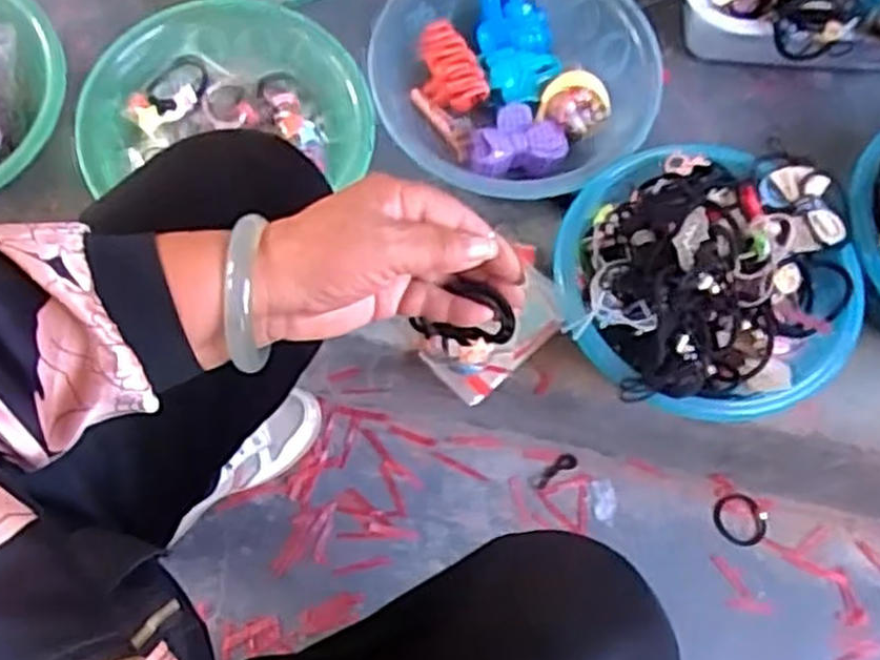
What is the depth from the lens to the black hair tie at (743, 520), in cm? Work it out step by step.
Edges: (740, 491), (740, 548)
Physical span across the view ≈ 5.7 cm
Span in the image = 548 - 491 = 57 px
Focal length ≈ 820 px
Depth = focal length × physical span / span in the image = 820 × 5.7 / 57 = 82.0 cm
